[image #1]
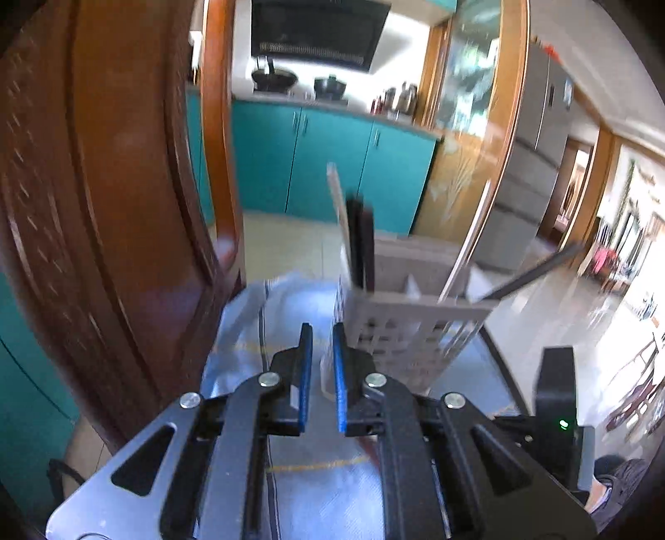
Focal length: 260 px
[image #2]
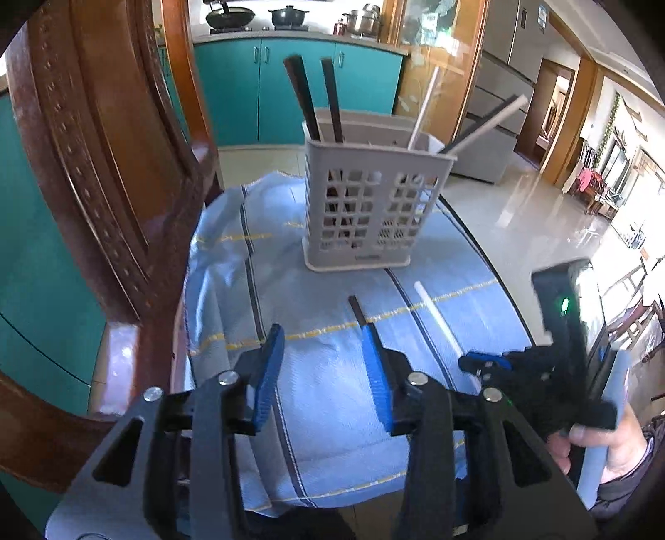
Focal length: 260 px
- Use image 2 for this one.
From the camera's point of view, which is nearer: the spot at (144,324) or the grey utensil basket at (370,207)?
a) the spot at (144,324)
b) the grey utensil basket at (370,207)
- a
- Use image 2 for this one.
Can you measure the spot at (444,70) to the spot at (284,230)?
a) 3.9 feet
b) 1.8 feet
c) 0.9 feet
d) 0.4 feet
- a
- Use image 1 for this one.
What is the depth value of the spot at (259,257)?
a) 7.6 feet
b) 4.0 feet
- b
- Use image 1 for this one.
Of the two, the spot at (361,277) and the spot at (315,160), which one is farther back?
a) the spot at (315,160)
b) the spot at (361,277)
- a
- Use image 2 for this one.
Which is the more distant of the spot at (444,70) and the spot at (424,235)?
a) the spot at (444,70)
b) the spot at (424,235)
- a
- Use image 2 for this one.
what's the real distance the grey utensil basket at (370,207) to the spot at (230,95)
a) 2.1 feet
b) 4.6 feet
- b
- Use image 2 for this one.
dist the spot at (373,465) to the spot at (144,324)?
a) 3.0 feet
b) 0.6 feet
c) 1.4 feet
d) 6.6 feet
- b
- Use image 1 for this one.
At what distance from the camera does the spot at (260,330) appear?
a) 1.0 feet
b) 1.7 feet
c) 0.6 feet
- a
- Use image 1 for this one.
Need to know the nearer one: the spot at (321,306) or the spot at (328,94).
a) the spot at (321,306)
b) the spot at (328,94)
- a
